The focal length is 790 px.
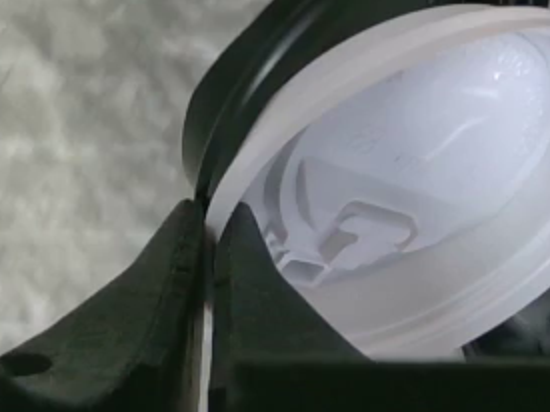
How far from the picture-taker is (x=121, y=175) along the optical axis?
26.2cm

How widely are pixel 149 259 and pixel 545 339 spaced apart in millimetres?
223

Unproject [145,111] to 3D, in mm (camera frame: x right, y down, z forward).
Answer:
(-42, -31, 251)

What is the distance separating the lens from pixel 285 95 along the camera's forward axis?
13.5 cm

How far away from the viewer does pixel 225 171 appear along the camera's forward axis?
13.6cm

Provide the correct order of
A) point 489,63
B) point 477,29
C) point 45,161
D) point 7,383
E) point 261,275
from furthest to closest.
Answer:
point 45,161 → point 489,63 → point 477,29 → point 261,275 → point 7,383

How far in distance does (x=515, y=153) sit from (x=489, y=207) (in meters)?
0.01

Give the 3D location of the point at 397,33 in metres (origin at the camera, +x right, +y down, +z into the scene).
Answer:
(0.021, -0.030, 0.133)

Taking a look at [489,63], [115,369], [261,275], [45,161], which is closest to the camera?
[115,369]

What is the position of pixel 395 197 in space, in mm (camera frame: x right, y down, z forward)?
(26, -2, 172)

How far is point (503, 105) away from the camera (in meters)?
0.16

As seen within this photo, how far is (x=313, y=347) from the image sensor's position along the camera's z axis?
83 millimetres

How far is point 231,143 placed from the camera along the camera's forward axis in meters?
0.14

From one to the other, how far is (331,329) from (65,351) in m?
0.03

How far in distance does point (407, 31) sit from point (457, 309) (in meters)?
0.08

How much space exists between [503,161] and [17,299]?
0.609ft

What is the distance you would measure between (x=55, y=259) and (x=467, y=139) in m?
0.16

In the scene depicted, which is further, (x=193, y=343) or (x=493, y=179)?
(x=493, y=179)

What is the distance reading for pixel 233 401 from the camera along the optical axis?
0.03m

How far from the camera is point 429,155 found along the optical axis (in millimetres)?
167

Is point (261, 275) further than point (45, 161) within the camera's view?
No

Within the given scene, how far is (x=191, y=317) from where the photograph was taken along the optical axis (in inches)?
3.62

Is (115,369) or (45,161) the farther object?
(45,161)
